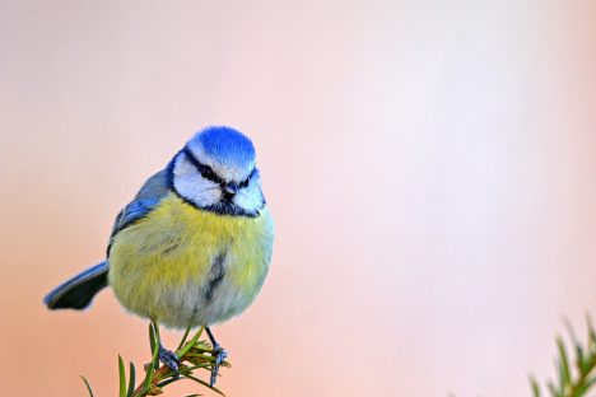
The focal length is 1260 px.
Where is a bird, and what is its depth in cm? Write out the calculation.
Location: (186, 243)
Edges: (133, 312), (255, 152)
Size in the image = √((255 - 133)² + (312 - 152)²) = 201 px
True size ≈ 6.8 cm
Depth = focal length · true size / size in the image = 1260 · 6.8 / 201 = 42.6 cm
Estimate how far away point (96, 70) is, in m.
0.568
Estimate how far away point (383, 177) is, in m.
0.574
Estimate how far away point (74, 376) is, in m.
0.499
